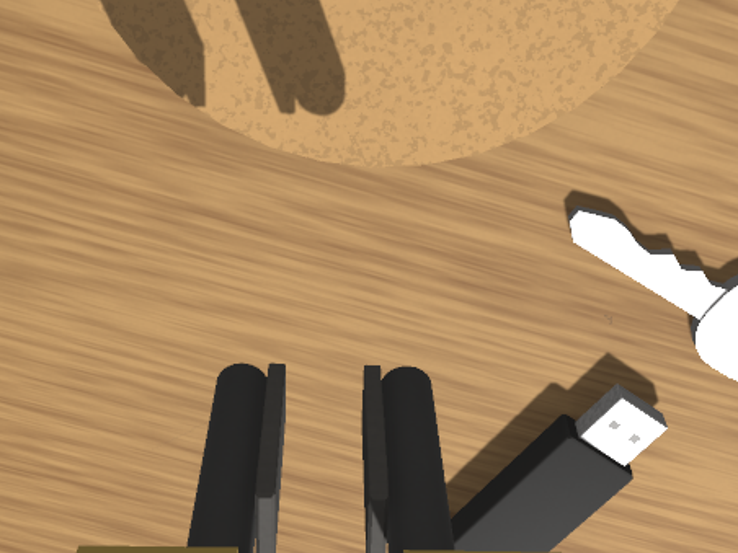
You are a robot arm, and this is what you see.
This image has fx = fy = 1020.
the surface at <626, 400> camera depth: 7.5in
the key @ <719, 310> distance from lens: 7.3in
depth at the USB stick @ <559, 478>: 7.8in
